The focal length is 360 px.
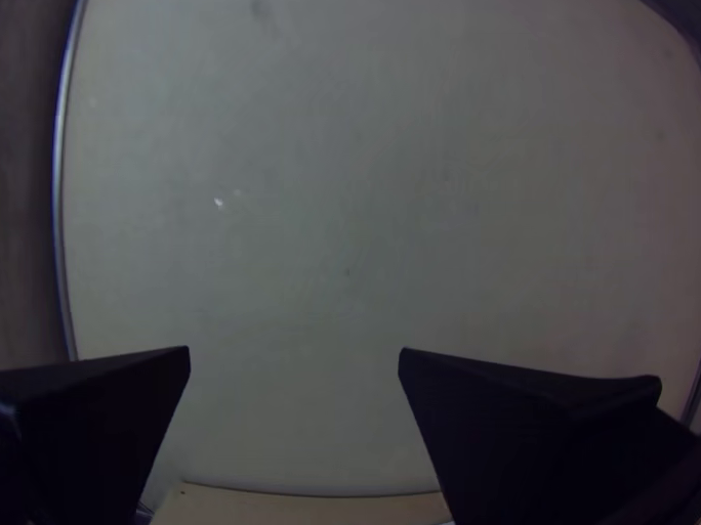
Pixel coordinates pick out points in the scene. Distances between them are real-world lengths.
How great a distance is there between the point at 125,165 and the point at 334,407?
47.1 cm

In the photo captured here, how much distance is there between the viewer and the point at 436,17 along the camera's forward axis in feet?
1.383

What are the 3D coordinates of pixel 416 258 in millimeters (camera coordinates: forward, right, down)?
(474, 89, -6)

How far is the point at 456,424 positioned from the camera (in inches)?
2.97

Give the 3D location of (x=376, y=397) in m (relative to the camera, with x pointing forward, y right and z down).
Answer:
(0.500, 0.043, 0.200)

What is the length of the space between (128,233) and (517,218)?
22.08 inches

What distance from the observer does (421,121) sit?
44.6 centimetres

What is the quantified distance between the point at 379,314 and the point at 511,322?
8.37 inches

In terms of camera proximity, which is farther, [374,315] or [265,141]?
[374,315]

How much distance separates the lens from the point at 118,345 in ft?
1.489

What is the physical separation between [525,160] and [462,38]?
20.1cm

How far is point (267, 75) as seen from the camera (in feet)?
1.365

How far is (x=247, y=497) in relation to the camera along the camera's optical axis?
45.7cm

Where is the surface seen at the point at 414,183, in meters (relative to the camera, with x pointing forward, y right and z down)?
(0.458, 0.086, -0.104)

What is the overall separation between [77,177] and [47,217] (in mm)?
104

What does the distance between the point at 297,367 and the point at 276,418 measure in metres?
0.095

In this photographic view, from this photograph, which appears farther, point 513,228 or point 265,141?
point 513,228

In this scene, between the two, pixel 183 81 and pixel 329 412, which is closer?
pixel 183 81

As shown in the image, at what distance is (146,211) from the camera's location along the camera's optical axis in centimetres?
42.9

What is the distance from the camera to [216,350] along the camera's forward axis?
46.9 centimetres

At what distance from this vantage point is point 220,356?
1.545 ft
